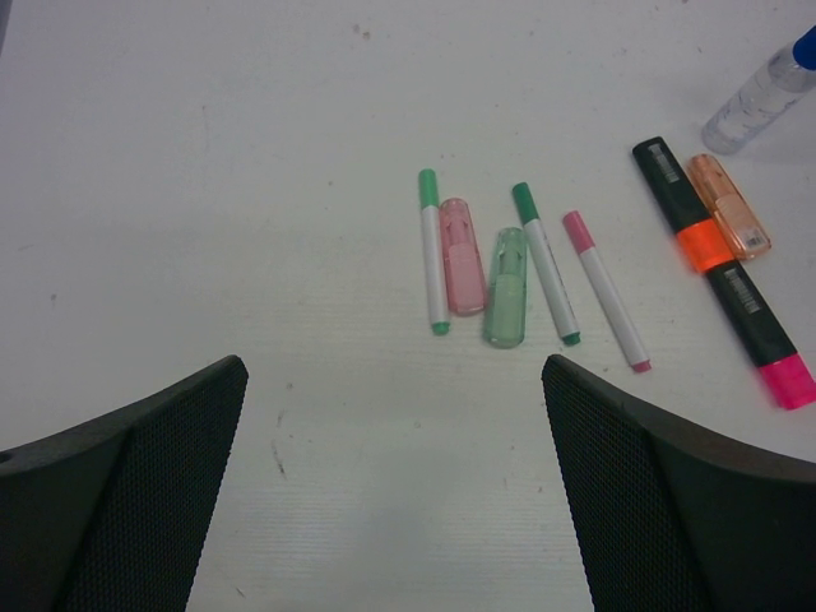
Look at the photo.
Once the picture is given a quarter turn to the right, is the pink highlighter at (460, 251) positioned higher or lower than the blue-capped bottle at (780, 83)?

Higher.

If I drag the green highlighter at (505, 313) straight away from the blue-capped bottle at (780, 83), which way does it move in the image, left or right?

Left.

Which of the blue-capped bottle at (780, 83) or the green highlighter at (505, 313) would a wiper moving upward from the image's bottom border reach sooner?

The green highlighter.

